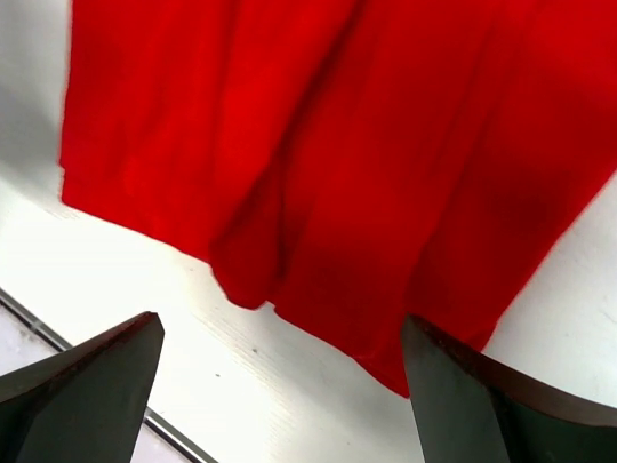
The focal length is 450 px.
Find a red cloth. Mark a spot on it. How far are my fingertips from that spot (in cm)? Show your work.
Where the fingertips would meet: pixel (280, 324), depth ≈ 14.9 cm
Red cloth: pixel (371, 158), depth ≈ 15.7 cm
Forward = object depth - fingertip depth = 15.7 - 14.9 = 0.8 cm
Right of the fingertips ≈ 3.2 cm
Down from the fingertips ≈ -5.7 cm
Straight-line distance = √(forward² + right² + down²) = √(0.8² + 3.2² + (-5.7)²) = 6.6 cm
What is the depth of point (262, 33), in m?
0.142
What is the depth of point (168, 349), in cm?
25.4
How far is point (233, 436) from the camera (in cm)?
26.6
